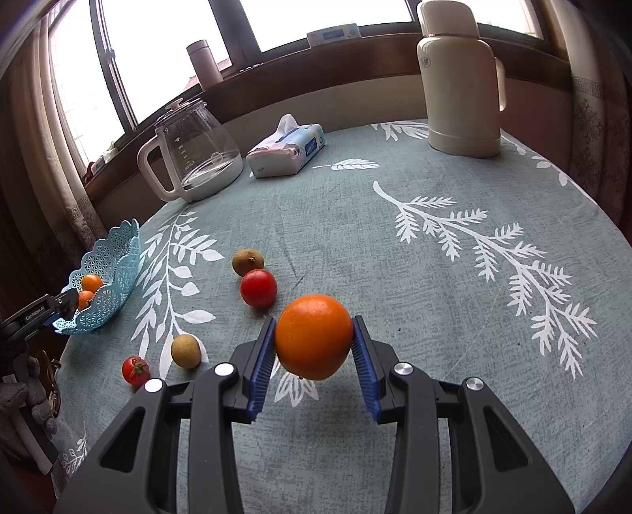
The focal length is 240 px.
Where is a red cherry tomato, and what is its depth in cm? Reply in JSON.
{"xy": [257, 290], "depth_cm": 17.8}
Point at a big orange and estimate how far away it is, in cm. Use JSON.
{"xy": [315, 329], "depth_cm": 10.0}
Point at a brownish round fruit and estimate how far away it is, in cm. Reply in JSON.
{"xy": [247, 259], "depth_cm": 20.6}
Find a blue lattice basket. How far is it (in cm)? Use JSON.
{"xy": [113, 259], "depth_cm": 32.1}
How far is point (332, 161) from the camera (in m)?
0.359
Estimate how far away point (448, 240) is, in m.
0.178
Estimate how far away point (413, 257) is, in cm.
17.7
